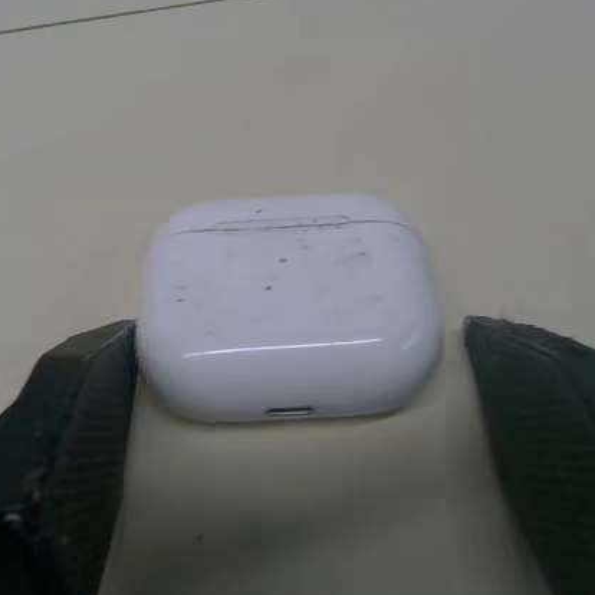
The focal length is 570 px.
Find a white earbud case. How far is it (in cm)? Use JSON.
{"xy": [291, 324], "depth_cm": 9.0}
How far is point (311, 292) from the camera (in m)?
0.094
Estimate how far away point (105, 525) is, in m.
0.073
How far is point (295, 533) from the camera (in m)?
0.087
